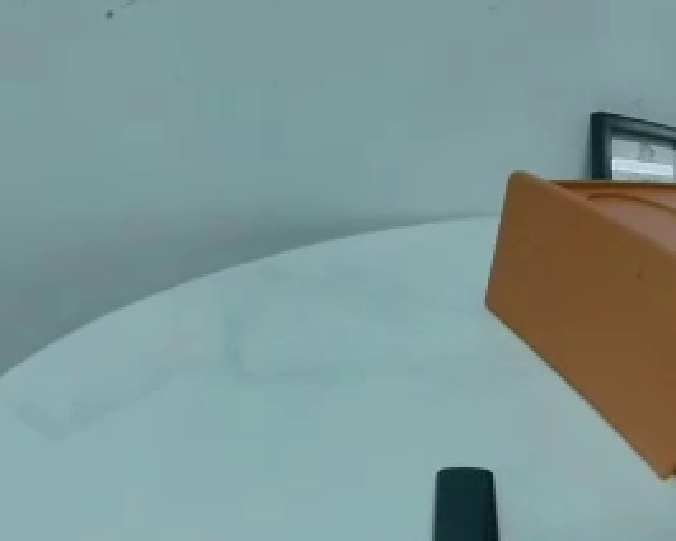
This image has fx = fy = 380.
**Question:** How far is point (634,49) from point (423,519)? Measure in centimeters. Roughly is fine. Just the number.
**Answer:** 44

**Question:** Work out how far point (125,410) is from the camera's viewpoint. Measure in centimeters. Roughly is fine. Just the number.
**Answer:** 18

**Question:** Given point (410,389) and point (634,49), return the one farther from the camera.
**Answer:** point (634,49)

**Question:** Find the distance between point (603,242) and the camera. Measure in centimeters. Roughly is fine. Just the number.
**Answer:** 13

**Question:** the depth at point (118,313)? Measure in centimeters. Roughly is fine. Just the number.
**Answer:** 26

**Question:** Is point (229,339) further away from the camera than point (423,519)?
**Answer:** yes

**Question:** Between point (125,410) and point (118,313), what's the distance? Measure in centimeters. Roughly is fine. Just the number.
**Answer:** 10

